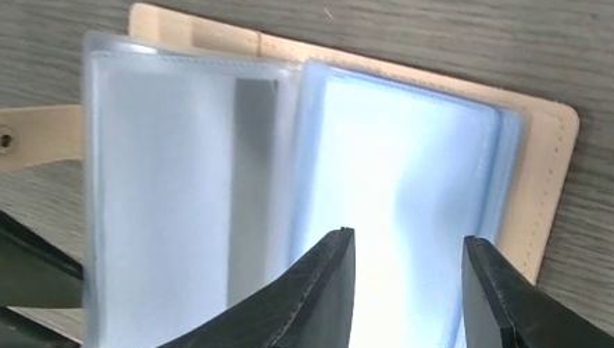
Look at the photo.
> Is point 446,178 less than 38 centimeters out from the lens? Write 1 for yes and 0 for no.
1
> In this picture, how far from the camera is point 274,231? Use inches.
That's 8.0 inches.
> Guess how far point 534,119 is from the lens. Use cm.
Its depth is about 15.5 centimeters.
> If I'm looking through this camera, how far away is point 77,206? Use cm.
The camera is 26.8 centimeters from point 77,206.
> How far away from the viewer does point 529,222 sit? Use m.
Maybe 0.160 meters.
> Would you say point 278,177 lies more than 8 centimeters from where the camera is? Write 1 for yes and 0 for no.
1
